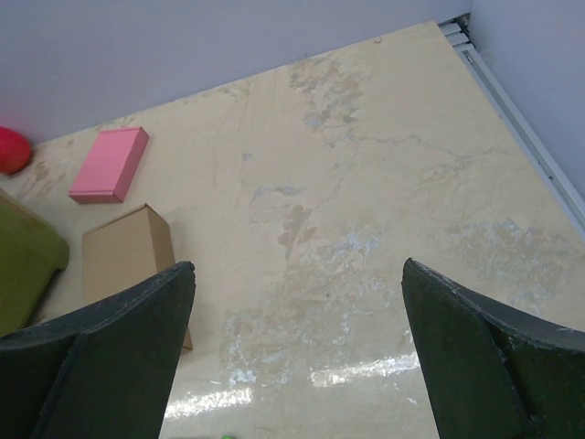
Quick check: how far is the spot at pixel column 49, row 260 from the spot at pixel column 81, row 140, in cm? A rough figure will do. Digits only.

26

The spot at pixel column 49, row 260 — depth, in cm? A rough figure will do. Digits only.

46

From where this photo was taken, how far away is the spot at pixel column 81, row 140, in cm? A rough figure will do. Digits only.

63

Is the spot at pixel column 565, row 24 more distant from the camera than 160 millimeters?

Yes

